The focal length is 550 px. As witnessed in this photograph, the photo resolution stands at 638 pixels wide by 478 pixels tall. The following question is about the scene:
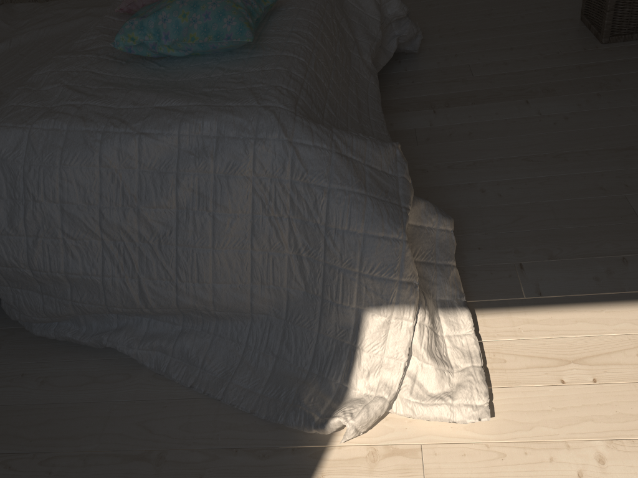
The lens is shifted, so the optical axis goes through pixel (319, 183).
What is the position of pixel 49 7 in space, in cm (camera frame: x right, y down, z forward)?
(-100, -66, 205)

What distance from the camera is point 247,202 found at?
1.14 meters

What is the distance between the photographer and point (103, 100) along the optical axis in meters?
1.22

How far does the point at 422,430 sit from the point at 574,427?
28 cm

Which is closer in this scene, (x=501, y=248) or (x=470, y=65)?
(x=501, y=248)

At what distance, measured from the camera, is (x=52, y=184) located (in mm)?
1145

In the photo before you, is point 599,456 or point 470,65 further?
point 470,65

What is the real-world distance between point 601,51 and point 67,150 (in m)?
1.96

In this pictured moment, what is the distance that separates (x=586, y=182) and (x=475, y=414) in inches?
32.5

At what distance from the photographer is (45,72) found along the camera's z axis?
1366 mm

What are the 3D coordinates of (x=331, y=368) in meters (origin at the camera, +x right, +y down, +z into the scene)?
(0.03, 0.38, 1.14)

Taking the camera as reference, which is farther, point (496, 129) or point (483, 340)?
point (496, 129)

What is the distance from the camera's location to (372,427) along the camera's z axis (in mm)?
1079

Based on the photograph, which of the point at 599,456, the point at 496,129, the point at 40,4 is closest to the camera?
the point at 599,456

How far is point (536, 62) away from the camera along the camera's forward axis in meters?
2.15

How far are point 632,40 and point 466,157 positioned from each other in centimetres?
101

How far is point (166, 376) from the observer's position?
4.08 ft

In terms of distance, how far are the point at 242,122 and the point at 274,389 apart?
0.57 meters

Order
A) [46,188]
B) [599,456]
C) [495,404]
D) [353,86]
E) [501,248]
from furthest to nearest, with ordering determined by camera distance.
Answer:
1. [353,86]
2. [501,248]
3. [46,188]
4. [495,404]
5. [599,456]

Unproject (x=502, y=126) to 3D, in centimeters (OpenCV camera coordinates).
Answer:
(61, -19, 184)

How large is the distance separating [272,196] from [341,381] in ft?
1.33

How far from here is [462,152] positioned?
1.76 metres

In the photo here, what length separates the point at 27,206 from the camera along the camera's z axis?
3.80 ft
